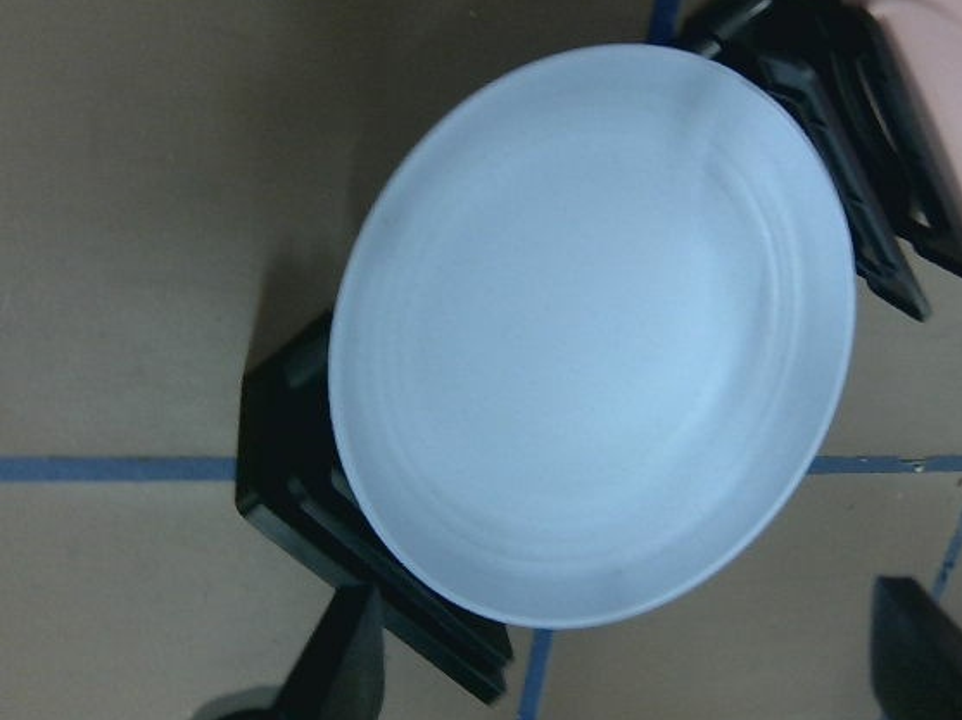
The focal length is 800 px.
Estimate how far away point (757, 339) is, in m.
0.320
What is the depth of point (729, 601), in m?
0.415
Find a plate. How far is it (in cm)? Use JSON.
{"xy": [596, 309], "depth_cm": 29.8}
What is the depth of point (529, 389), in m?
0.297
